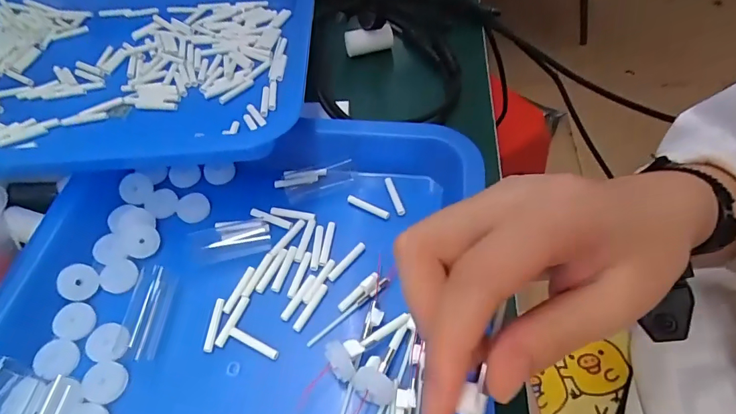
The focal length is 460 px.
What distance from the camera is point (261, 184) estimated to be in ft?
1.05

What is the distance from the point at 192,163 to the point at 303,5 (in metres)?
0.17

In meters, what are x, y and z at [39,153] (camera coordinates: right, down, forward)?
(-0.219, -0.036, 0.306)

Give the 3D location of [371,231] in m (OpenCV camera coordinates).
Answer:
(0.002, 0.016, 0.291)

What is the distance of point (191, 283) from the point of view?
10.70 inches

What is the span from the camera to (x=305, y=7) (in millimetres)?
387

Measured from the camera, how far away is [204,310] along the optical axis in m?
0.26

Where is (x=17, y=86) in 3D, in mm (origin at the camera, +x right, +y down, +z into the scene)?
(-272, -93, 356)

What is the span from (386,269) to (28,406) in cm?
19.8

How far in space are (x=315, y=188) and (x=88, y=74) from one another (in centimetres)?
21.1

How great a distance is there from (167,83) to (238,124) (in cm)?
8.1

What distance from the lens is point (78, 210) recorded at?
0.973 ft

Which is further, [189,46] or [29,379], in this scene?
[189,46]

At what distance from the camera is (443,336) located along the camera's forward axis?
0.436 ft

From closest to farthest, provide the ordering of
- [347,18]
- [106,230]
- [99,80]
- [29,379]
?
[29,379] → [106,230] → [99,80] → [347,18]

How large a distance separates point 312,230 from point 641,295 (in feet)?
0.62

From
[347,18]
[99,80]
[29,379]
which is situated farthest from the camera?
[347,18]

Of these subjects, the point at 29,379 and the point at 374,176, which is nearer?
the point at 29,379

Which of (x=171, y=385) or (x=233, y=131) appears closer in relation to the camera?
(x=171, y=385)

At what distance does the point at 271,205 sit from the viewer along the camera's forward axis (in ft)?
1.00

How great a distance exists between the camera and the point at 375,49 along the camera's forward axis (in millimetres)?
404

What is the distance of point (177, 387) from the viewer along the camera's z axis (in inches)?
9.52

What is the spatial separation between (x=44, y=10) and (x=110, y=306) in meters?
0.32
